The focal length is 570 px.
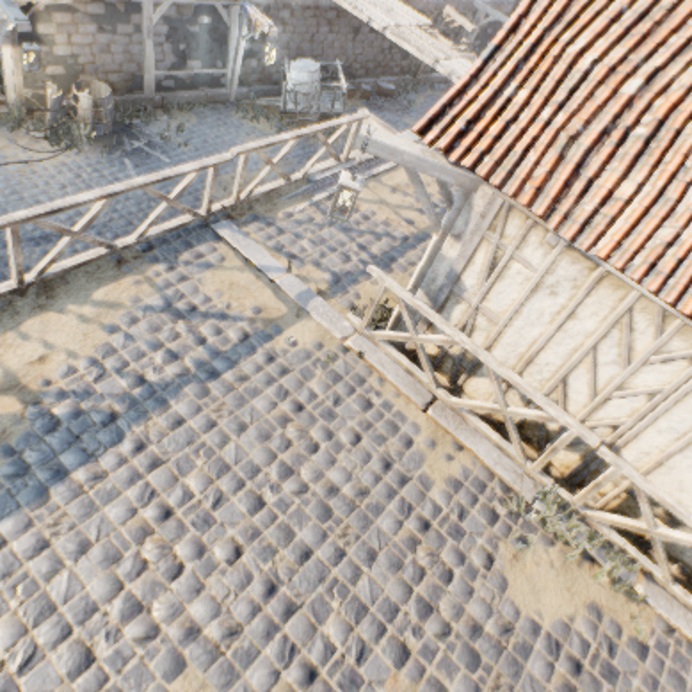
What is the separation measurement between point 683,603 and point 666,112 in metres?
5.58

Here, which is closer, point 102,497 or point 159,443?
point 102,497

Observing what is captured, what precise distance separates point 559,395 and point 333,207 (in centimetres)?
353

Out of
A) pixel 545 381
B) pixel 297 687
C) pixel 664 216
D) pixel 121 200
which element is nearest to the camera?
pixel 297 687

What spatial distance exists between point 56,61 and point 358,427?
515 inches

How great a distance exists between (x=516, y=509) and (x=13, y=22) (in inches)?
537

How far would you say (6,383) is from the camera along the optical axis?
20.1 feet

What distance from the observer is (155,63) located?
617 inches

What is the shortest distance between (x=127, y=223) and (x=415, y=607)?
34.7 feet

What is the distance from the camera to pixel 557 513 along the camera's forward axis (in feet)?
23.7

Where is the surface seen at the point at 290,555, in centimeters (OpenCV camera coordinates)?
(-56, 210, 592)

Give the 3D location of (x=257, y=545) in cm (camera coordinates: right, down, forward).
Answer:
(-90, 198, 588)

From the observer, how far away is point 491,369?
701 centimetres

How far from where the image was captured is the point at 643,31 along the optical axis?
19.2 feet

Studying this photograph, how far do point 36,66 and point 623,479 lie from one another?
14150 millimetres

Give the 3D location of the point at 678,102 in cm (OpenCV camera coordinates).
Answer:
(344, -254, 575)

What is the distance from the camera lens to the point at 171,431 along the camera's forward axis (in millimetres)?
6374

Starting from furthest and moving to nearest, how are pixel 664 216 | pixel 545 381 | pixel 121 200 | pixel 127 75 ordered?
pixel 127 75, pixel 121 200, pixel 545 381, pixel 664 216

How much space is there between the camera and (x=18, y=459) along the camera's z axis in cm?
568

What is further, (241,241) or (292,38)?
(292,38)

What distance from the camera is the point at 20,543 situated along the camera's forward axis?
17.2 feet

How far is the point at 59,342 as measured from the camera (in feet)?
21.8
